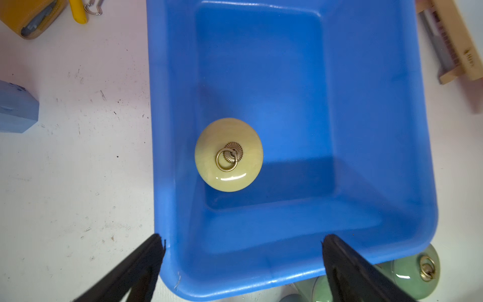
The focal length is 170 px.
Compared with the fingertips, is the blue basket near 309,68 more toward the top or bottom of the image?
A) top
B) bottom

A) top

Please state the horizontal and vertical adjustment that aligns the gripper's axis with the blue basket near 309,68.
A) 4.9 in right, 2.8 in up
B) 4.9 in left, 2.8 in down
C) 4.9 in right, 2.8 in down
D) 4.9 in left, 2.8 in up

A) 4.9 in right, 2.8 in up

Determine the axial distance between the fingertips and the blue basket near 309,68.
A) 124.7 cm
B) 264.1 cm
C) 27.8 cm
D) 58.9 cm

C) 27.8 cm

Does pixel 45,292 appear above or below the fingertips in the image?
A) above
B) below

B) below

